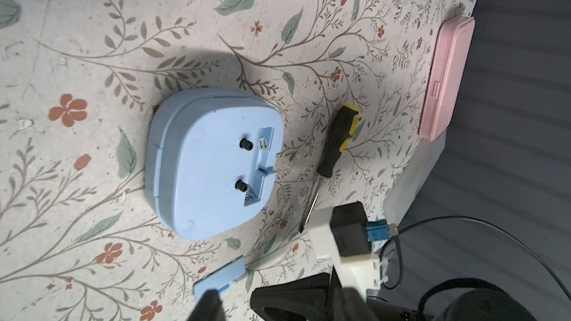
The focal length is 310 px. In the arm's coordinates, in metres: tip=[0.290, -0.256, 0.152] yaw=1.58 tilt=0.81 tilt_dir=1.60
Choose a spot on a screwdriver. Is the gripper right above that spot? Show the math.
Screwdriver: pixel (337, 136)
Where the gripper would land: (107, 150)
Error right in the image ≈ 0.216 m
Error up in the image ≈ -0.065 m (as if seen from straight overhead; perspective puts the point's pixel above the landing spot)
Image right, in the arm's axes = (cos(yaw), sin(yaw)) = (cos(1.58), sin(1.58)) = (-0.009, 1.000)
Image up, in the arm's axes = (-sin(yaw), cos(yaw)) = (-1.000, -0.009)
Move = error right × image right + error up × image up = 0.216 × (-0.009, 1.000) + (-0.065) × (-1.000, -0.009) = (0.063, 0.217) m
Target = tip + move = (0.290, -0.256) + (0.063, 0.217) = (0.353, -0.039) m
Length of the move = √(0.063² + 0.217²) = 0.226 m
Lined up (within 0.02 m)? 0.226 ≥ 0.02, so no
